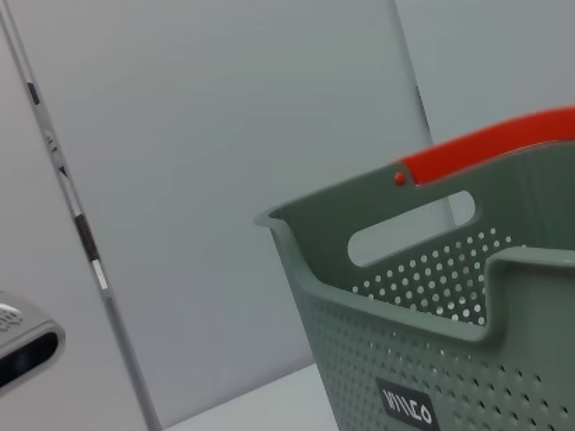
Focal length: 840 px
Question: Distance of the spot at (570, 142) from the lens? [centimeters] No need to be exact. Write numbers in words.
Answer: sixty-one centimetres

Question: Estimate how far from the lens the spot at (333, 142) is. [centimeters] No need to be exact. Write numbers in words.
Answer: eighty-three centimetres

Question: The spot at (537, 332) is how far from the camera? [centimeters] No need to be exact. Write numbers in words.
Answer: thirty centimetres

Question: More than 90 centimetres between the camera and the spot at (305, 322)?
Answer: no

